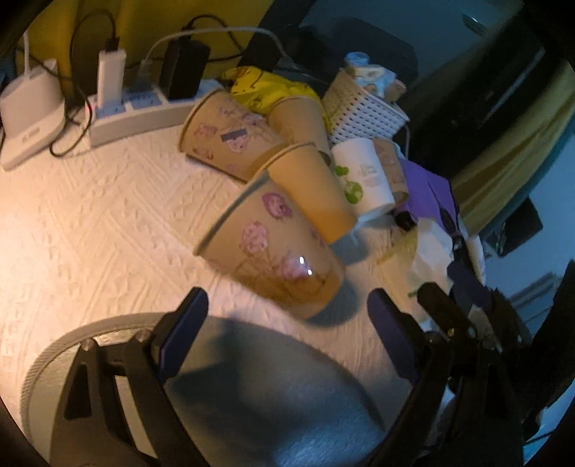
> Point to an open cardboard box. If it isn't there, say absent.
absent
> Give the depth of the spot at column 435, row 227 relative to the camera.
9.2 inches
> Where in the image can you see the round grey turntable? If it isn't there, say absent.
column 251, row 395
> Find the depth of the spot at column 382, row 302.
3.7 inches
> Work out how far the plain brown cup at pixel column 312, row 191 is from the camera's viewpoint. If it isn't there, say absent.
6.5 inches
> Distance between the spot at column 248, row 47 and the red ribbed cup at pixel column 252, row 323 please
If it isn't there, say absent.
absent
